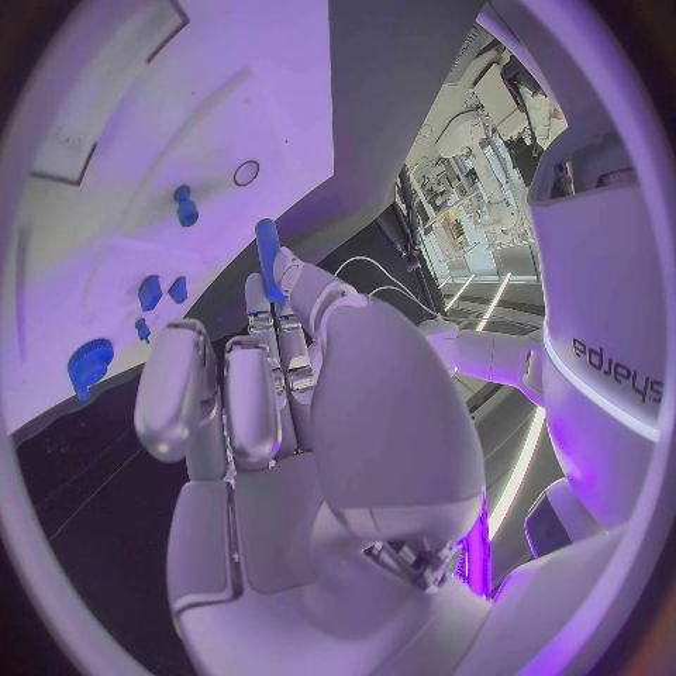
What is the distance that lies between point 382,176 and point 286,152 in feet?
0.849

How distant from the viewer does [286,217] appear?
242 millimetres

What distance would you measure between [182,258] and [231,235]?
0.058m

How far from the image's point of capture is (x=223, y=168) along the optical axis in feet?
0.337

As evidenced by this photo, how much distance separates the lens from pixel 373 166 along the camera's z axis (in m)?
0.260

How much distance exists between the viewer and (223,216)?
146mm

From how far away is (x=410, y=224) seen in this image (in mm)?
596

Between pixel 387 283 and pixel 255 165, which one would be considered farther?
pixel 387 283

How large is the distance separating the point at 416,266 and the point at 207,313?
2.208 feet

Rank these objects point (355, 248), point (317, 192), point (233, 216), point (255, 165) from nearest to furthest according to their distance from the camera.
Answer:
point (255, 165)
point (233, 216)
point (317, 192)
point (355, 248)

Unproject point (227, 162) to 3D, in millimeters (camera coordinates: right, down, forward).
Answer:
(-73, -99, 102)

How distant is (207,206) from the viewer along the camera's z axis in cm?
12.1

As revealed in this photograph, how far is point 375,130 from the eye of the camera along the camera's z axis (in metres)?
0.173

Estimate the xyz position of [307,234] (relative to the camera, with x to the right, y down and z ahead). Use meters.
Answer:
(-0.045, -0.164, 0.356)

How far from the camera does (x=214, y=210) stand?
0.131 m

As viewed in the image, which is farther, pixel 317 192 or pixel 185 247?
pixel 317 192

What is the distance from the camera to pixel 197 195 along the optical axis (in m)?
0.104

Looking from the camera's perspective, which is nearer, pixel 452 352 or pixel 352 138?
pixel 352 138

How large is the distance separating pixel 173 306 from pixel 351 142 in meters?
0.270

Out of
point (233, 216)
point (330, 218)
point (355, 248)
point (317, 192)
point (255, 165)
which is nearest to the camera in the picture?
point (255, 165)

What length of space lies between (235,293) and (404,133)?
37.4cm

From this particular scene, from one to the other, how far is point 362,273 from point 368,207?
0.723 ft

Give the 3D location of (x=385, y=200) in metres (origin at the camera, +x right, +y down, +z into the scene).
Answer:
(0.158, -0.318, 0.487)
